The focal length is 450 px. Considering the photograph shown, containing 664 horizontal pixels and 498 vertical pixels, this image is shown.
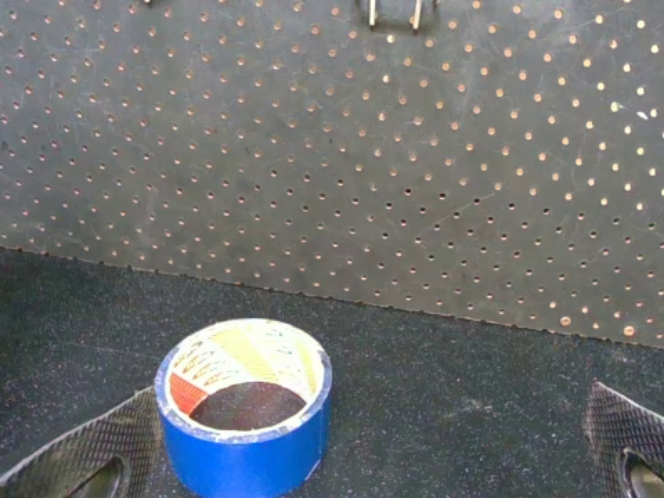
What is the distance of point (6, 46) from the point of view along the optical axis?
14.03 inches

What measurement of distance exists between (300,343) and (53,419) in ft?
0.494

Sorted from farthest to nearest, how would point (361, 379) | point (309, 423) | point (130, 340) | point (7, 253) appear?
1. point (7, 253)
2. point (130, 340)
3. point (361, 379)
4. point (309, 423)

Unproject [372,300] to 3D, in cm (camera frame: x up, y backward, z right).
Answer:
(-4.4, -38.2, 3.5)

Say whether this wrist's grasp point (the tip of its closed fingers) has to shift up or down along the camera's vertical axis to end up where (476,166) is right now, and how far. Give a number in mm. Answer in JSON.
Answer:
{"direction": "up", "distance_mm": 90}

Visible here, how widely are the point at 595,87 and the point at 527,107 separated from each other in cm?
4.3

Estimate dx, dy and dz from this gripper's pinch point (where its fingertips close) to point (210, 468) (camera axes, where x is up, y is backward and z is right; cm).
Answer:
(-7.2, -12.0, -6.6)

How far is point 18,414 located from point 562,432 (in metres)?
0.331

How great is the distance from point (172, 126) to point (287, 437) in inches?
9.80

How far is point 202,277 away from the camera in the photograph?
16.06 inches

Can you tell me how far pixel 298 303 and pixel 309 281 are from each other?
21mm

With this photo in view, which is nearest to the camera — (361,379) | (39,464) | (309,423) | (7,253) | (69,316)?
(39,464)

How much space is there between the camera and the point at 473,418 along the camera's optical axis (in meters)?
0.284

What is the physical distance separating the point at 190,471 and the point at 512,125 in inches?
11.10

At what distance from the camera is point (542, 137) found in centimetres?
29.8

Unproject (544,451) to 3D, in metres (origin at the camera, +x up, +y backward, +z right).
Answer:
(-0.124, -0.263, 0.130)

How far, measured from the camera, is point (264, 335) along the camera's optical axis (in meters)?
0.283

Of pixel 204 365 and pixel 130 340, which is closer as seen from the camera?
pixel 204 365

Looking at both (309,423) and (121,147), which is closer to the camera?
(309,423)

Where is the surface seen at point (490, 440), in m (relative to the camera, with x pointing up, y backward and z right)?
(-0.118, -0.269, 0.098)

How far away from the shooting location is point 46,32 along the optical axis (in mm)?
346

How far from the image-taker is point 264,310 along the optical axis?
374mm

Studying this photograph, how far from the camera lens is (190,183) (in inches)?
14.64

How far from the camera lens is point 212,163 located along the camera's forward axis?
0.361 m

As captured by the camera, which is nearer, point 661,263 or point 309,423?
point 309,423

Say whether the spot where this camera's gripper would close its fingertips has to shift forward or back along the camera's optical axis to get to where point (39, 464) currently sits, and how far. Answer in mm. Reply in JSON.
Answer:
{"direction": "back", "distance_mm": 30}

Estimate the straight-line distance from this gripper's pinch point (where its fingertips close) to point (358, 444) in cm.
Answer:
18.7
